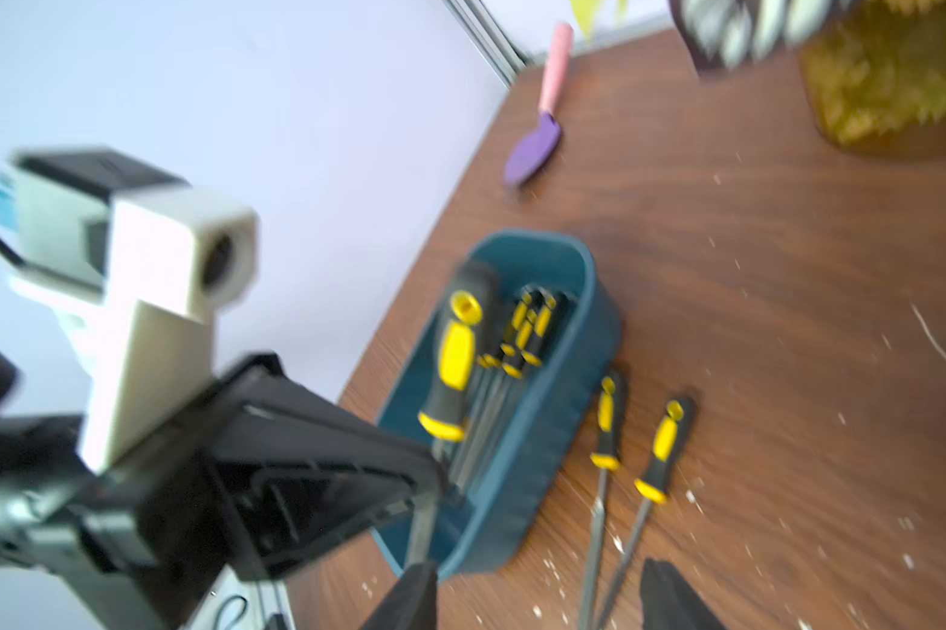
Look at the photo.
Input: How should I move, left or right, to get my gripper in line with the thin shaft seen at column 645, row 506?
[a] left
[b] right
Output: [b] right
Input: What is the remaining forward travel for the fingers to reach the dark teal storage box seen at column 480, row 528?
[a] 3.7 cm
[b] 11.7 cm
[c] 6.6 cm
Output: [b] 11.7 cm
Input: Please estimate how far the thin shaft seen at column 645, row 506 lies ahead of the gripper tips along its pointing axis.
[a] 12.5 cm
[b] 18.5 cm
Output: [a] 12.5 cm
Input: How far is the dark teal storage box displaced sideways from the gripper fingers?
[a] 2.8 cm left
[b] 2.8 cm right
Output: [a] 2.8 cm left
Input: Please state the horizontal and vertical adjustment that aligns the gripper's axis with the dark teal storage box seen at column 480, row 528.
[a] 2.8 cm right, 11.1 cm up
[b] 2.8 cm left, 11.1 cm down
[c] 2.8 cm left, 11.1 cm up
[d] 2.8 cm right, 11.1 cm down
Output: [b] 2.8 cm left, 11.1 cm down
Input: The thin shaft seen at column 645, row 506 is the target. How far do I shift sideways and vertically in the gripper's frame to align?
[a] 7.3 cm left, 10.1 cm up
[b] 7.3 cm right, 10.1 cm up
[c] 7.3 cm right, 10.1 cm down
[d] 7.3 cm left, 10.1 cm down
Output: [c] 7.3 cm right, 10.1 cm down
